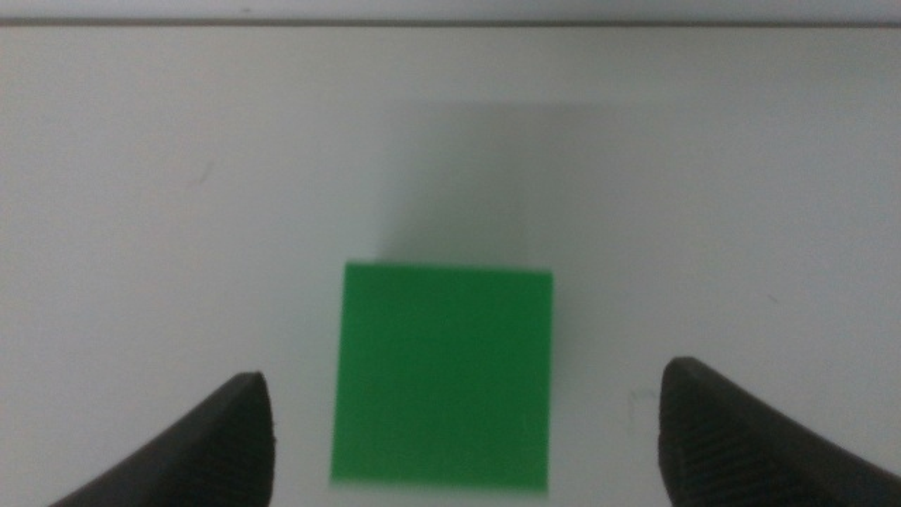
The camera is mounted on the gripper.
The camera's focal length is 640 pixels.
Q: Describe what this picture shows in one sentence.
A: A green square block sits on a pale, lightly scuffed surface between two dark gripper fingers.
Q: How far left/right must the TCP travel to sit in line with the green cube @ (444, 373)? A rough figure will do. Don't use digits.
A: Six millimetres left
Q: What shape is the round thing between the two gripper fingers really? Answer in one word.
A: Square
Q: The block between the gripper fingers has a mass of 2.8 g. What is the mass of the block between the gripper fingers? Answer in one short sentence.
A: The block has a mass of 2.8 g.
